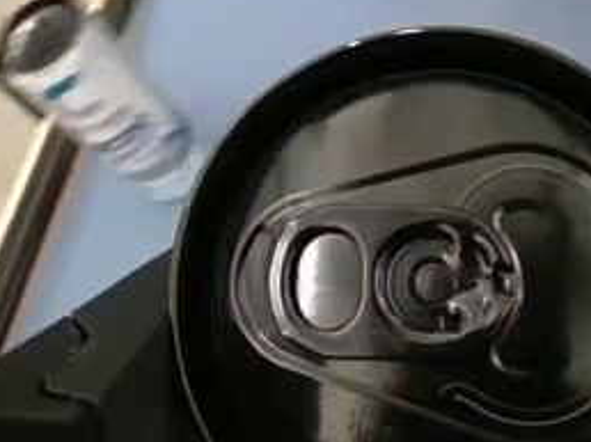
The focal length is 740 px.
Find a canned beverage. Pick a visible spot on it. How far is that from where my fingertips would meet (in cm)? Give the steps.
Where the fingertips would meet: pixel (430, 258), depth ~ 11.0 cm
Canned beverage: pixel (62, 65), depth ~ 38.7 cm
Ahead = object depth - fingertip depth = 38.7 - 11.0 = 27.7 cm
Right of the fingertips ~ -16.7 cm
Down from the fingertips ~ -5.2 cm
Distance = sqrt(ahead**2 + right**2 + down**2) = sqrt(27.7**2 + (-16.7)**2 + (-5.2)**2) = 32.8 cm
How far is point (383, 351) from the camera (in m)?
0.078
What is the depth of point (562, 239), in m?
0.081
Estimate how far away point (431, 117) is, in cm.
8.7
